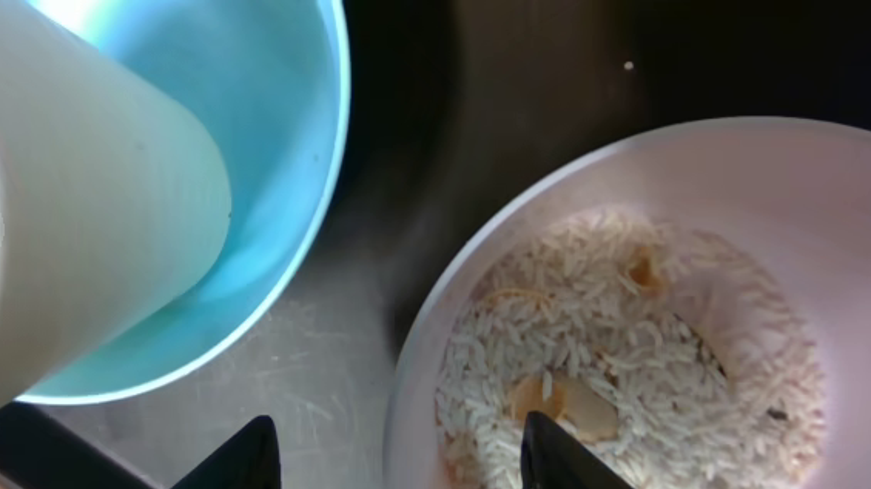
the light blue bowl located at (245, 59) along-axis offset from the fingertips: 7.1 centimetres
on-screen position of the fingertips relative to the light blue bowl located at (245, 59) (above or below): Below
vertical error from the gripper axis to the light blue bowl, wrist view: Up: 6.8 centimetres
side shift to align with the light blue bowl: Left: 3.9 centimetres
